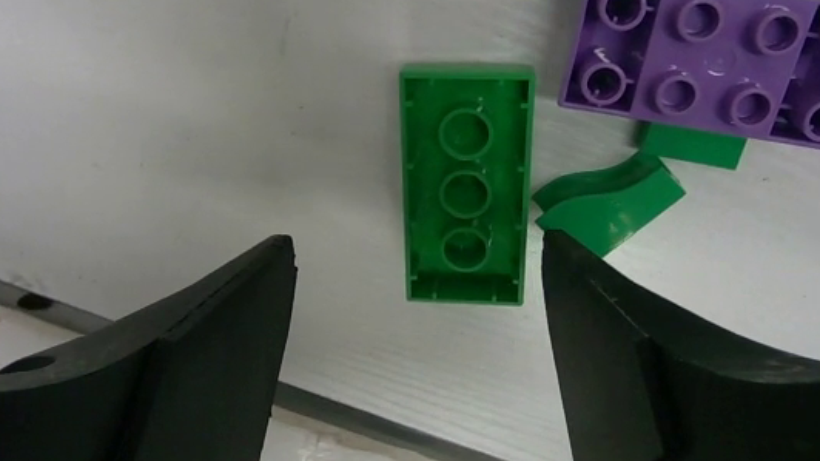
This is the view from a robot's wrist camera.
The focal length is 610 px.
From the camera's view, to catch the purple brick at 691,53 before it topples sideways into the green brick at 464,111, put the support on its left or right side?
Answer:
Left
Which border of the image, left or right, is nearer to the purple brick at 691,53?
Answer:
Right
